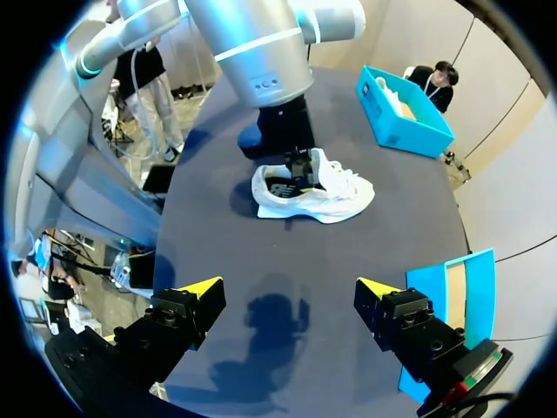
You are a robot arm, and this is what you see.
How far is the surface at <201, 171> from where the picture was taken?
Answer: Approx. 18.3 in
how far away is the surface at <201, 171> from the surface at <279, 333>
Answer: Approx. 18.1 in
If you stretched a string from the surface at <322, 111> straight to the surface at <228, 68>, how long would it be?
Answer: Approx. 20.6 in
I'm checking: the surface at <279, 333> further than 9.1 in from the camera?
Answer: Yes
